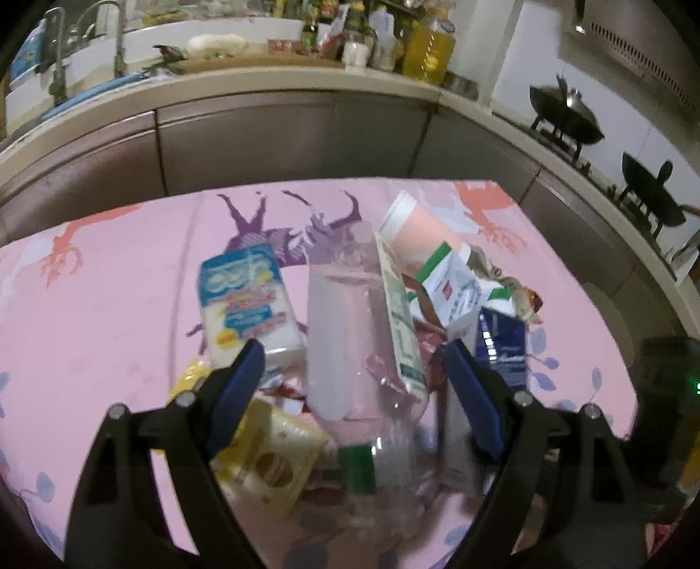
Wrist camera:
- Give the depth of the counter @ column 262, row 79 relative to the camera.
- Around 36.4 centimetres.
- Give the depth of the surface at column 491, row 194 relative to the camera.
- Around 43.5 centimetres.
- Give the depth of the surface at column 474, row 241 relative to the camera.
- Around 33.3 centimetres.
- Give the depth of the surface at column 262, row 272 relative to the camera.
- Around 18.5 centimetres.
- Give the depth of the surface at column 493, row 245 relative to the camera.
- Around 33.8 centimetres.
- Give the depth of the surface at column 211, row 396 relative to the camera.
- Around 7.3 centimetres.
